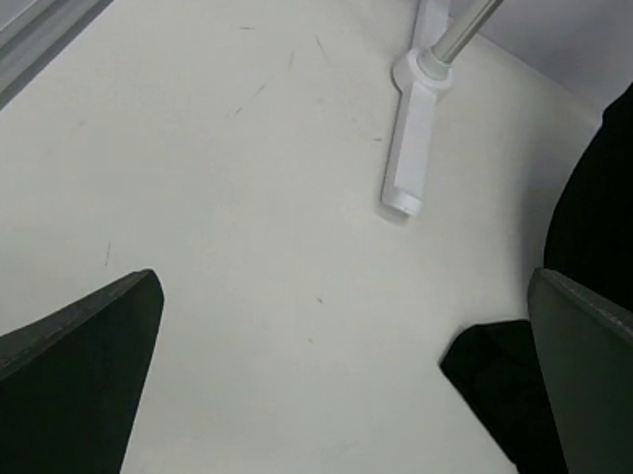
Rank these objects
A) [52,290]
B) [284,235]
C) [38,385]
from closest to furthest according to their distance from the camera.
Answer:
[38,385] → [52,290] → [284,235]

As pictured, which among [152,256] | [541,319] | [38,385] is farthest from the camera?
[152,256]

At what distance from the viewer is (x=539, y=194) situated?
2.084 feet

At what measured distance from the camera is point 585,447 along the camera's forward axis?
0.379 ft

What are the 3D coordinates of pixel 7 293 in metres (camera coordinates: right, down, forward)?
(-0.184, 0.033, 0.389)

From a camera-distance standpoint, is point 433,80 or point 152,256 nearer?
point 152,256

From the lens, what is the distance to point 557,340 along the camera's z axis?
5.12 inches

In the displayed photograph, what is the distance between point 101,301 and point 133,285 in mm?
14

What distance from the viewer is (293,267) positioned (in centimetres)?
47.5

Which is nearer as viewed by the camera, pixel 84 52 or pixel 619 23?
pixel 84 52

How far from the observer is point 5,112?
1.473ft

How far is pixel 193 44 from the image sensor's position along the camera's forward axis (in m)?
0.552

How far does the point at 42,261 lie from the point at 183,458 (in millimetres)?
151

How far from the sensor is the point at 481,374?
1.578 feet

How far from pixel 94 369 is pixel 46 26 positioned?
1.576 ft

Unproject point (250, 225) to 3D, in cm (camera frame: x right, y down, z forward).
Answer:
(-4.9, -0.9, 48.0)

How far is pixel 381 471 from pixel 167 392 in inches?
5.84

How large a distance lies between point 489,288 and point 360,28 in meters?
0.306

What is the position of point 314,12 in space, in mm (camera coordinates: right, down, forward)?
(-1, -231, 642)

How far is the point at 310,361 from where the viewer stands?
0.442 meters

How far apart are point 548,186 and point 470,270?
0.563 feet

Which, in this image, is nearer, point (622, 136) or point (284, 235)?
point (284, 235)

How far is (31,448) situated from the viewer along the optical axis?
9.5cm
